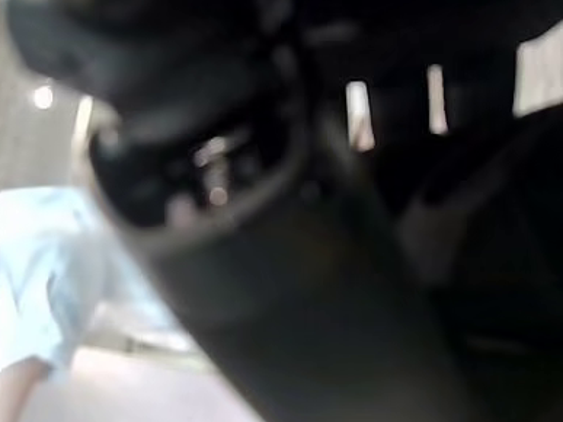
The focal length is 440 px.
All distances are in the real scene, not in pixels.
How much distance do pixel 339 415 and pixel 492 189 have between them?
0.186 ft

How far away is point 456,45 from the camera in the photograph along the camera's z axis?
73mm

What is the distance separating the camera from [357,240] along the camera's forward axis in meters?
0.061

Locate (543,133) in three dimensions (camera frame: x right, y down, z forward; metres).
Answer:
(0.059, -0.018, 0.098)

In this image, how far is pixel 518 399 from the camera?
0.085 meters

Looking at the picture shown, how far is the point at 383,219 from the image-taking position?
6.6 centimetres

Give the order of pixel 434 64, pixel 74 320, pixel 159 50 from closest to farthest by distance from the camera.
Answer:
pixel 159 50
pixel 434 64
pixel 74 320

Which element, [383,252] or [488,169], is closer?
[383,252]

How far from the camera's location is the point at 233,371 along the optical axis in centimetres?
7.1

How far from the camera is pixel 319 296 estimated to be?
62 millimetres

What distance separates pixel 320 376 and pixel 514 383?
42 millimetres

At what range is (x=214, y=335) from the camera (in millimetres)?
66

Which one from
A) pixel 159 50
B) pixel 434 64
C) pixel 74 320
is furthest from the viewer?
pixel 74 320

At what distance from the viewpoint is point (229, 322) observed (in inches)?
2.52

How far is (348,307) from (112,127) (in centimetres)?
4.1

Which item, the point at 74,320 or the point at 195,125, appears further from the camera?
the point at 74,320

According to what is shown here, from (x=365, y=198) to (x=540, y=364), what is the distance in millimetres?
53

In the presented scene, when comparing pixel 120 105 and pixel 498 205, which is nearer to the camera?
pixel 120 105

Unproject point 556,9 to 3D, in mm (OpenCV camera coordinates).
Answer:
(43, -31, 66)

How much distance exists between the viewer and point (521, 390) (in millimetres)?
85

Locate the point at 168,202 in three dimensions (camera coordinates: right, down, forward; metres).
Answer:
(-0.014, -0.001, 0.056)

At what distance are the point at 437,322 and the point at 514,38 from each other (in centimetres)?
5.1

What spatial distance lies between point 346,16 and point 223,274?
0.126 feet
